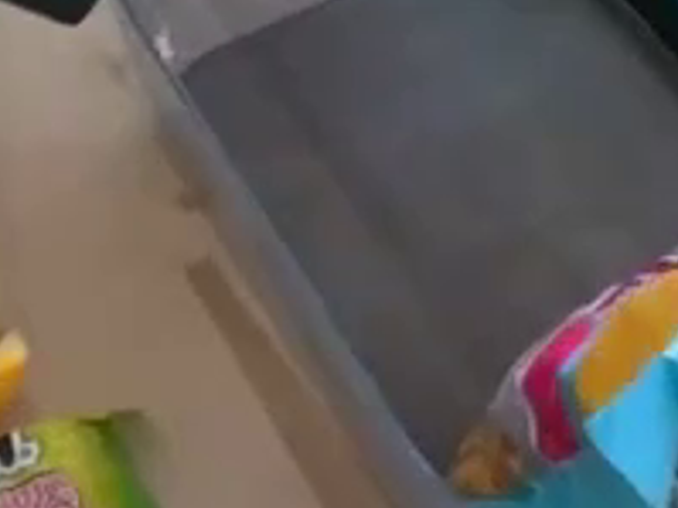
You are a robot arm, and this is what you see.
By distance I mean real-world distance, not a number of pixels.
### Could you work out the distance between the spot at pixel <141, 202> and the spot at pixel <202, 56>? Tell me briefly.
Best guess: 0.048 meters.

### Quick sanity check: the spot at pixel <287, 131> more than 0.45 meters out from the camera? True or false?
false

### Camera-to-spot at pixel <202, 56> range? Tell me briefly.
I'd estimate 0.299 meters.

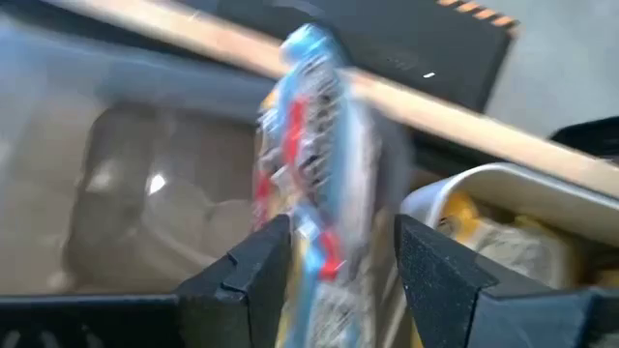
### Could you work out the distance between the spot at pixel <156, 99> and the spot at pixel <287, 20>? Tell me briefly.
Best guess: 0.101 meters.

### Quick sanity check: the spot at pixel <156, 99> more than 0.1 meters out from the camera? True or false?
true

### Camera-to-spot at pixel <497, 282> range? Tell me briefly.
I'd estimate 0.062 meters.

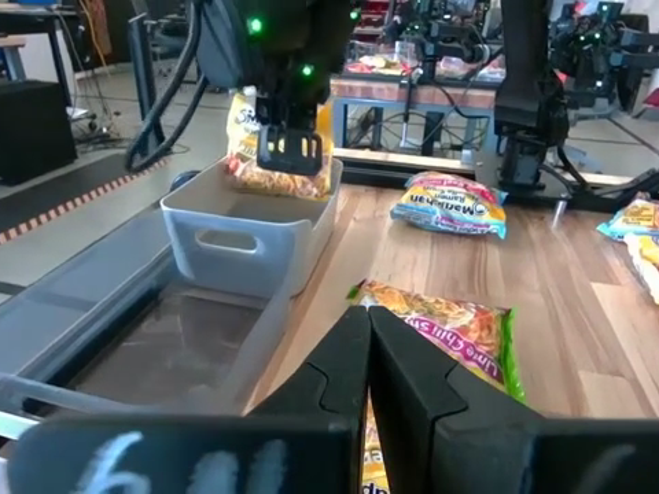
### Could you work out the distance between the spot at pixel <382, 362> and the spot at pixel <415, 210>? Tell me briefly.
Best guess: 0.477 meters.

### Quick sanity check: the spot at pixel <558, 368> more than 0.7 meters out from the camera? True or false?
false

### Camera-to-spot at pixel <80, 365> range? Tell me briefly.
I'd estimate 0.324 meters.

